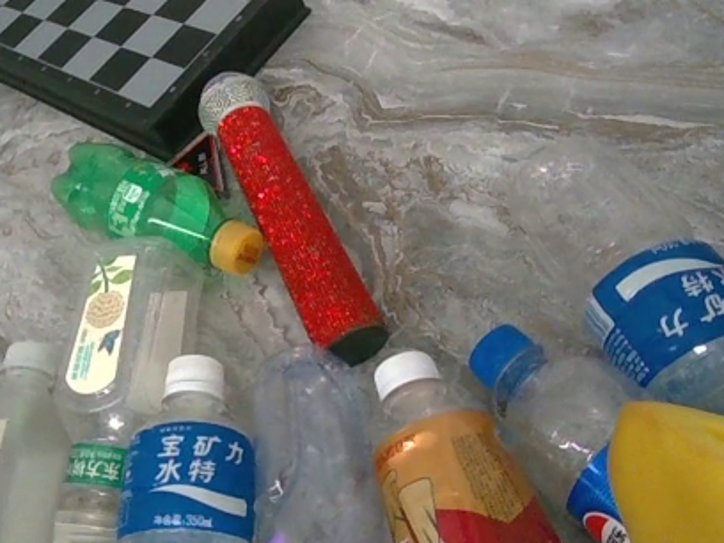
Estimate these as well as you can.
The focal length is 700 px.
Coming at the blue-capped bottle located at (558, 409) from the same side as the white screw cap located at (25, 355): is that the left or right in the camera image?
=> left
If this photo were mirrored by mistake, on which side of the white screw cap located at (25, 355) would the blue-capped bottle located at (558, 409) appear, left or right?
=> left
